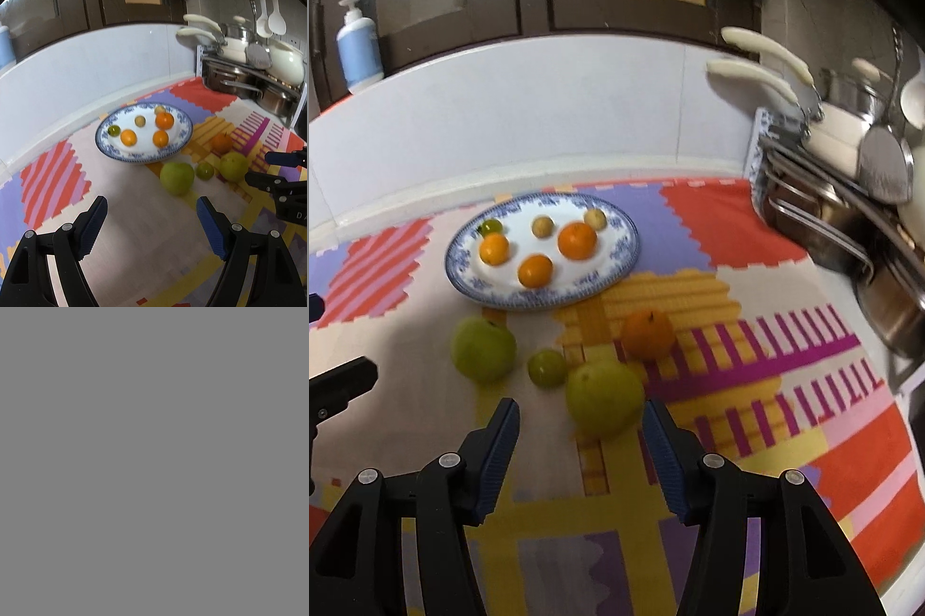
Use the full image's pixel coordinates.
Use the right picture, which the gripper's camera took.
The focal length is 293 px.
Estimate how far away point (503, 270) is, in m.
0.299
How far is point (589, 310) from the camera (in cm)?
26.0
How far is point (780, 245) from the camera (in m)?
0.311
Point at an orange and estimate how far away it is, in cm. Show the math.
Location: (647, 335)
Edges: (619, 336), (676, 336)
Apparent span = 676 − 619 = 57 px
Physical span ≈ 4.3 cm
Distance = focal length × physical span ÷ apparent span = 293 × 4.3 ÷ 57 = 22.1 cm
